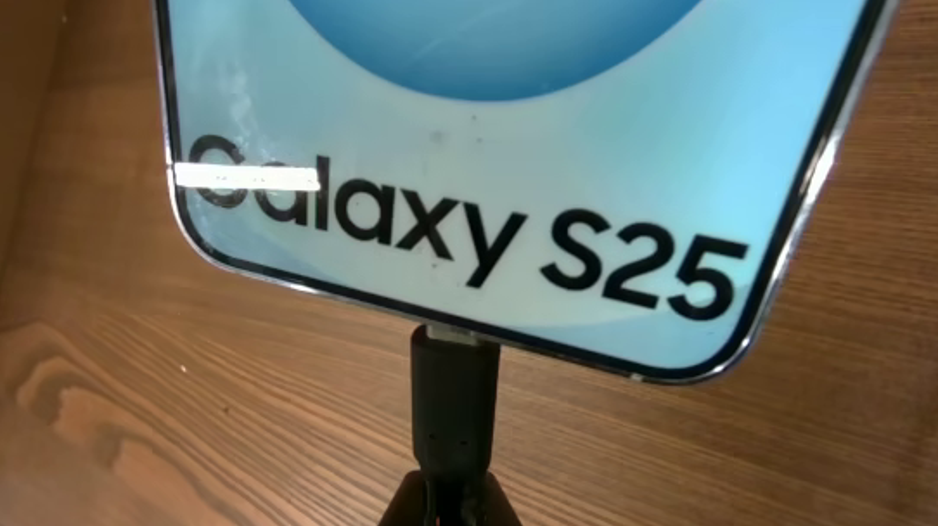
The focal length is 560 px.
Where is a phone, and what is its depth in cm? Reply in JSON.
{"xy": [516, 161], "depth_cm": 5.5}
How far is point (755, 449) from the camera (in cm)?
25.8
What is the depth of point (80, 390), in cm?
56.2
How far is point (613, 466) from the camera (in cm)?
28.9
